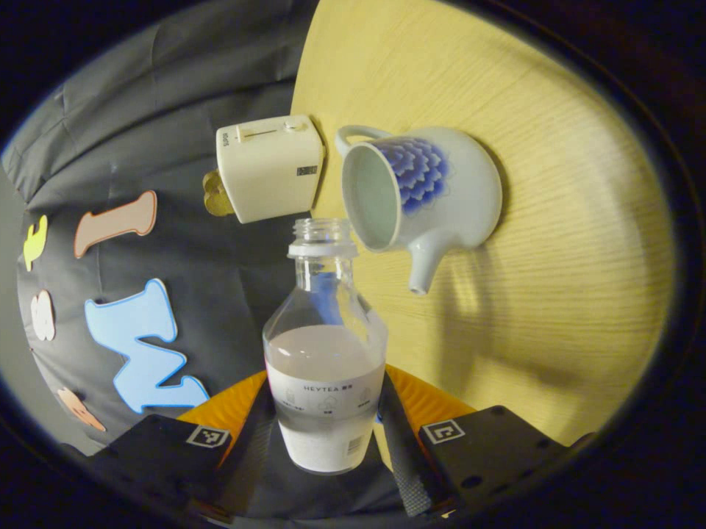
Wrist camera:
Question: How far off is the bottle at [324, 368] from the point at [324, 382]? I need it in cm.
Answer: 0.7 centimeters

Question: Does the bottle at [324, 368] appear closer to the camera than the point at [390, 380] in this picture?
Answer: yes

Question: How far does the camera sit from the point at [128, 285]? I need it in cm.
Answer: 37.0 centimeters

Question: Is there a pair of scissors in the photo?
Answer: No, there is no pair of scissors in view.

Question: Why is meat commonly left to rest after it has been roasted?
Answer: Resting allows the juices to redistribute, so that the meat remains moist when it is carved.

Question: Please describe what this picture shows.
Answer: A gripper holds a clear, uncapped bottle containing liquid near a white teapot with a blue floral pattern and a small cream-coloured toaster, with colourful cut-out shapes on dark fabric to the left.

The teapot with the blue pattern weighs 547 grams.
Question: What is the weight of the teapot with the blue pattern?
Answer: The teapot weighs 547 grams.

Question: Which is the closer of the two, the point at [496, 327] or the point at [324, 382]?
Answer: the point at [324, 382]

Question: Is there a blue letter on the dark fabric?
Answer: Yes, there is.

